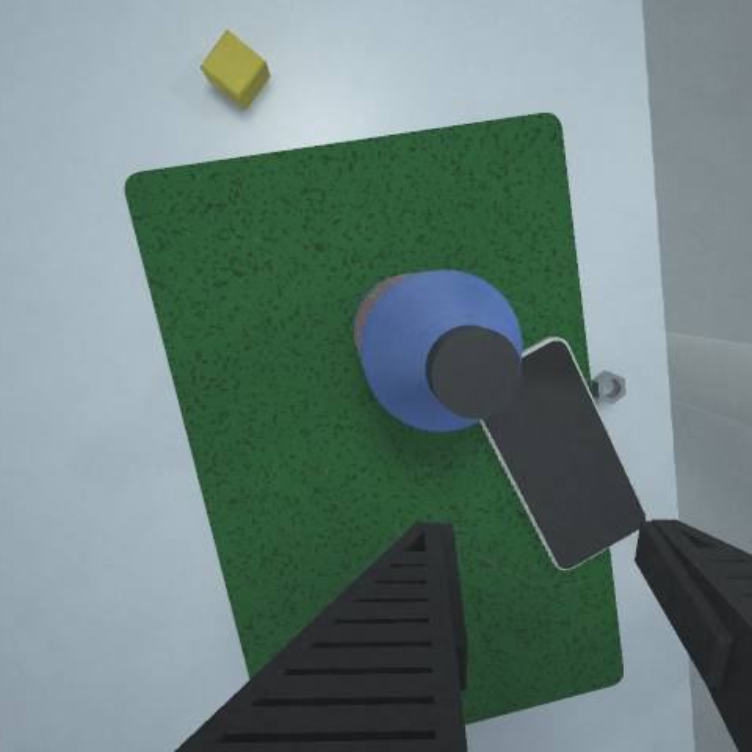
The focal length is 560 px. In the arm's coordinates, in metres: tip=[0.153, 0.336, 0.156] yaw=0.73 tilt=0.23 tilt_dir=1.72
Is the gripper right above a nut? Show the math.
Nut: at (616, 389)
Going straight down, the gripper lands at: (438, 409)
Error right in the picture ≈ 0.153 m
Error up in the picture ≈ -0.026 m, after correcting for the viewing angle (in raw pixels, the point is above the landing spot)
Picture right, in the arm's axes = (cos(yaw), sin(yaw)) = (cos(0.73), sin(0.73)) = (0.745, 0.667)
Picture up, in the arm's axes = (-sin(yaw), cos(yaw)) = (-0.667, 0.745)
Move = error right * picture right + error up * picture up = 0.153 * (0.745, 0.667) + (-0.026) * (-0.667, 0.745) = (0.131, 0.083) m
Goal = tip + move = (0.153, 0.336) + (0.131, 0.083) = (0.284, 0.419) m
Distance to move = sqrt(0.131^2 + 0.083^2) = 0.155 m
Lined up (within 0.02 m)? 0.155 >= 0.02, so no
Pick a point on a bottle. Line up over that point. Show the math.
Bottle: at (455, 362)
Going straight down, the gripper lands at: (438, 409)
Error right in the picture ≈ 0.000 m
Error up in the picture ≈ 0.023 m
Picture right, in the arm's axes = (cos(yaw), sin(yaw)) = (cos(0.73), sin(0.73)) = (0.745, 0.667)
Picture up, in the arm's axes = (-sin(yaw), cos(yaw)) = (-0.667, 0.745)
Move = error right * picture right + error up * picture up = 0.000 * (0.745, 0.667) + 0.023 * (-0.667, 0.745) = (-0.015, 0.017) m
Goal = tip + move = (0.153, 0.336) + (-0.015, 0.017) = (0.138, 0.353) m
Distance to move = sqrt((-0.015)^2 + 0.017^2) = 0.023 m
Lined up already (within 0.02 m)? 0.023 >= 0.02, so no
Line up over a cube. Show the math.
Cube: at (235, 69)
Going straight down, the gripper lands at: (438, 409)
Error right in the picture ≈ -0.088 m
Error up in the picture ≈ 0.162 m
Picture right, in the arm's axes = (cos(yaw), sin(yaw)) = (cos(0.73), sin(0.73)) = (0.745, 0.667)
Picture up, in the arm's axes = (-sin(yaw), cos(yaw)) = (-0.667, 0.745)
Move = error right * picture right + error up * picture up = -0.088 * (0.745, 0.667) + 0.162 * (-0.667, 0.745) = (-0.174, 0.062) m
Goal = tip + move = (0.153, 0.336) + (-0.174, 0.062) = (-0.021, 0.398) m
Distance to move = sqrt((-0.174)^2 + 0.062^2) = 0.185 m
Lined up already (within 0.02 m)? 0.185 >= 0.02, so no
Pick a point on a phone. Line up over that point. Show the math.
Phone: at (564, 459)
Going straight down, the gripper lands at: (438, 409)
Error right in the picture ≈ 0.116 m
Error up in the picture ≈ -0.073 m
Picture right, in the arm's axes = (cos(yaw), sin(yaw)) = (cos(0.73), sin(0.73)) = (0.745, 0.667)
Picture up, in the arm's axes = (-sin(yaw), cos(yaw)) = (-0.667, 0.745)
Move = error right * picture right + error up * picture up = 0.116 * (0.745, 0.667) + (-0.073) * (-0.667, 0.745) = (0.135, 0.023) m
Goal = tip + move = (0.153, 0.336) + (0.135, 0.023) = (0.288, 0.359) m
Distance to move = sqrt(0.135^2 + 0.023^2) = 0.137 m
Lined up already (within 0.02 m)? 0.137 >= 0.02, so no
